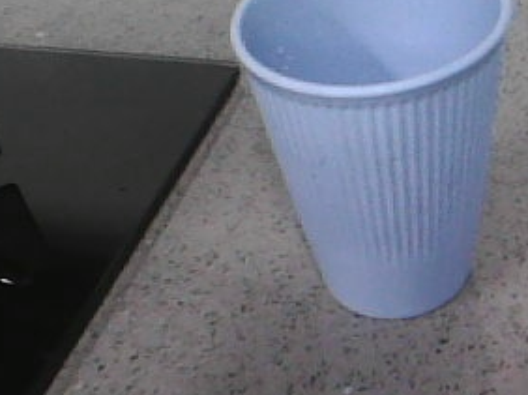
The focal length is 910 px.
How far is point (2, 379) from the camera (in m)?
0.31
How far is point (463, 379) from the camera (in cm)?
30.2
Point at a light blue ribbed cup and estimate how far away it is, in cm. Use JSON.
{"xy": [369, 45], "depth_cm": 30.9}
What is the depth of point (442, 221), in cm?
28.5
